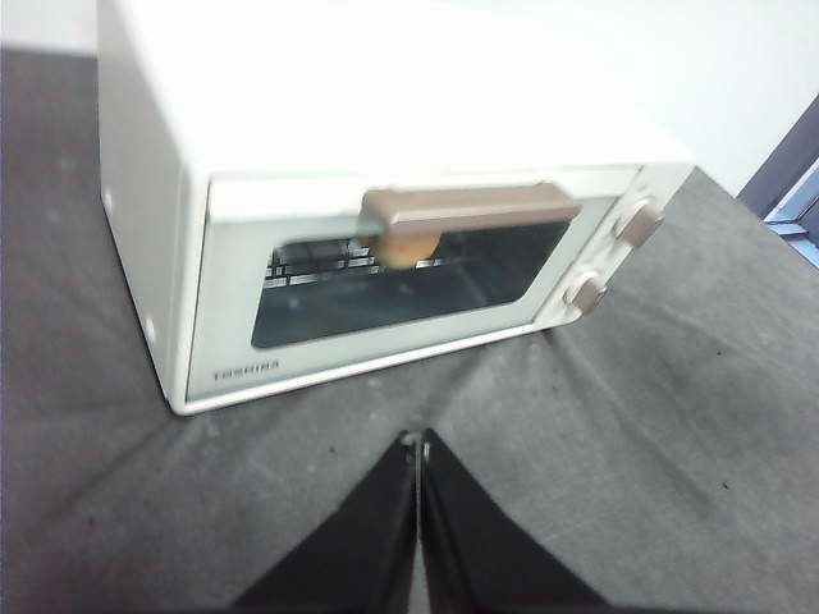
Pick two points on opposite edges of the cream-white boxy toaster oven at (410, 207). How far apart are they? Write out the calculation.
Physical size ≈ 41.1 cm
Opposite edges: (105, 207), (662, 207)
Size in pixels = 662 − 105 = 557 px
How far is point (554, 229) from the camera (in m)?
0.429
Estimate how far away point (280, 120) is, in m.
0.276
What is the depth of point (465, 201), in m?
0.308
